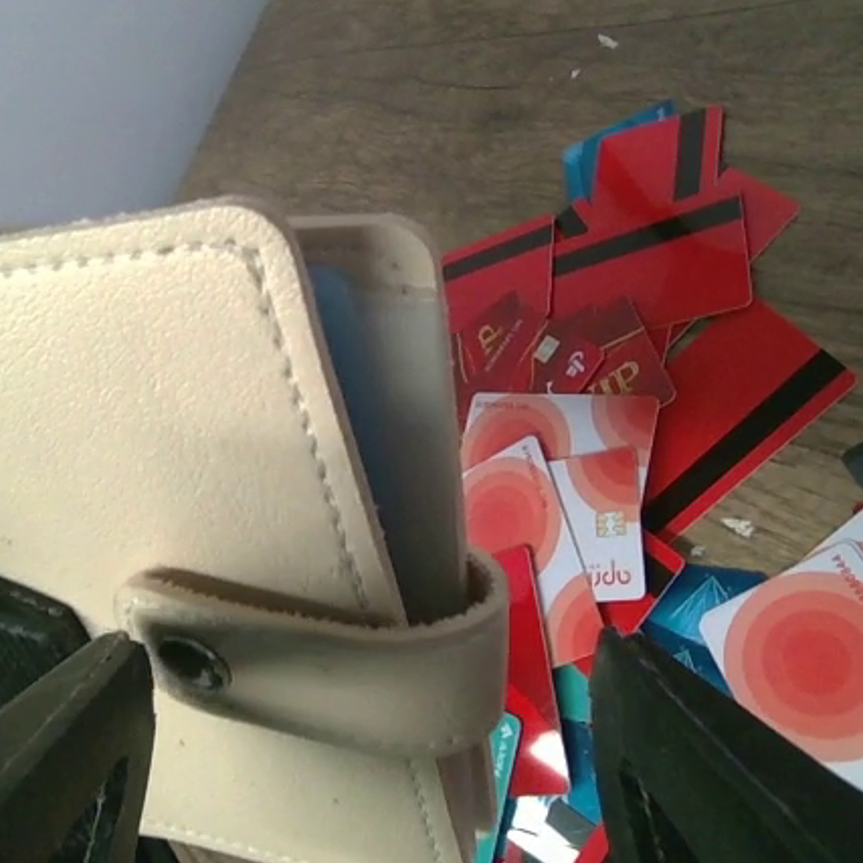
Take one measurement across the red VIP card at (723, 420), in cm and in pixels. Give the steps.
True size ≈ 5.1 cm
Endpoints: (672, 360), (760, 464)
Size in pixels = sqrt((760 - 672)^2 + (464 - 360)^2) = 136 px
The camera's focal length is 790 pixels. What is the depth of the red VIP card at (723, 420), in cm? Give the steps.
Distance = focal length * true size / size in pixels = 790 * 5.1 / 136 = 29.6 cm
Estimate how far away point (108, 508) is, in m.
0.095
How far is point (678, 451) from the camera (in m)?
0.289
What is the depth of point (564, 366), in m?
0.325
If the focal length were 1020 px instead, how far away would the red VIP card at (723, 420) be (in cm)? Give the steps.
Distance = focal length * true size / size in pixels = 1020 * 5.1 / 136 = 38.2 cm
